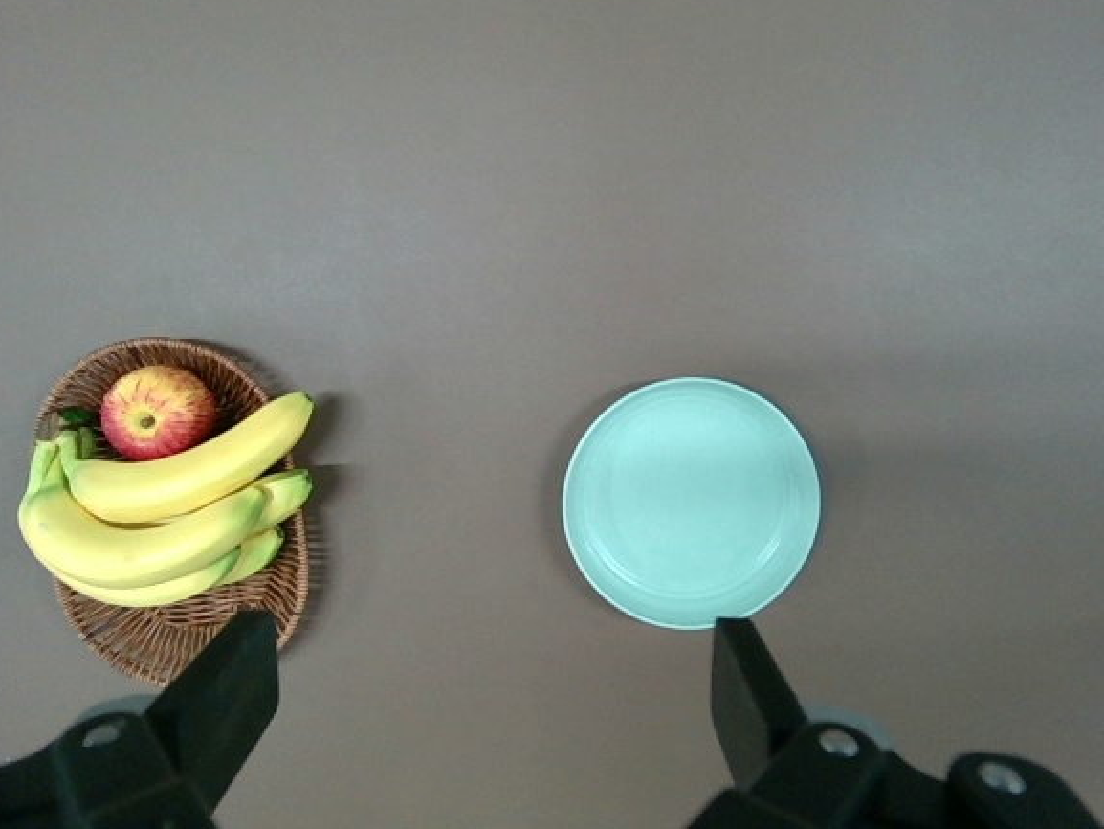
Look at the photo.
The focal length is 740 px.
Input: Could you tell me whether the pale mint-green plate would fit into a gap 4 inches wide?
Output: no
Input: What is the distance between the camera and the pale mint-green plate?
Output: About 23.4 inches from the camera.
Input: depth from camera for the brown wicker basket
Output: Looks like 23.4 inches.
